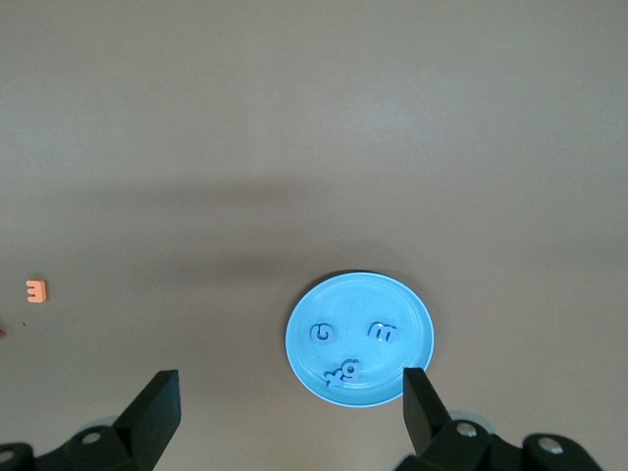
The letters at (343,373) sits 531 millimeters from the camera.
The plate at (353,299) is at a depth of 512 millimeters.
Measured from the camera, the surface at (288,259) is 508 millimeters away.
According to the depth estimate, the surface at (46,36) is 452 millimeters from the camera.
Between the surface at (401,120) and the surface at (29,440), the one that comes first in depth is the surface at (401,120).
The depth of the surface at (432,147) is 472 millimeters.
